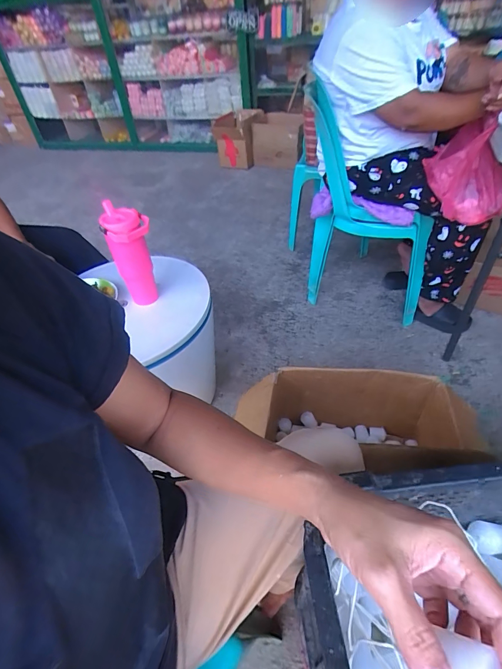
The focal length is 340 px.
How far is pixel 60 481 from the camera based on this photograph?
207 mm

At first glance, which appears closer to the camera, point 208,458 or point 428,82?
point 208,458

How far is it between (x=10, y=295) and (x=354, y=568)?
0.263 metres

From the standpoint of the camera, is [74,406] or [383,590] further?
[74,406]

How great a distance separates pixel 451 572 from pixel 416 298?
1205 mm

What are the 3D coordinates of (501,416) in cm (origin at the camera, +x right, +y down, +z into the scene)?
(76.1, 25.0, 104.6)

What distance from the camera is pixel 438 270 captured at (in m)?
1.144

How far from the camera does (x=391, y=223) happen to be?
1.122 m

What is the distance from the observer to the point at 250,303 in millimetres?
1598

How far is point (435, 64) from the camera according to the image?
883mm

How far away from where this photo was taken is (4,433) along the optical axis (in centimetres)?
18.1

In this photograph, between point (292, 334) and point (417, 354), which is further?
point (292, 334)

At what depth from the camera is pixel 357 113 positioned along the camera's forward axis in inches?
37.17

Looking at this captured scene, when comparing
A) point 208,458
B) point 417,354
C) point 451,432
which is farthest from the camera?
point 417,354

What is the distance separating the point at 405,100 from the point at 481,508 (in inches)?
34.81

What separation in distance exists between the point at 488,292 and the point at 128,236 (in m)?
1.310

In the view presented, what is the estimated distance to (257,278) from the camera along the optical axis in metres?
1.779

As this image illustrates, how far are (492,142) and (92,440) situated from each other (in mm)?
998

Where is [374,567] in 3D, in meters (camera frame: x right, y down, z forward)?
(0.072, 0.135, 0.200)

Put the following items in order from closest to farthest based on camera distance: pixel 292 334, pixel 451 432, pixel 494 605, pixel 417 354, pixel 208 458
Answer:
1. pixel 494 605
2. pixel 208 458
3. pixel 451 432
4. pixel 417 354
5. pixel 292 334

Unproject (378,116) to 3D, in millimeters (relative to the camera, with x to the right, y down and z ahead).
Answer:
(343, -586, 923)

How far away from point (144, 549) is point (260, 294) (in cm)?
145.8

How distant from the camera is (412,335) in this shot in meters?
1.338
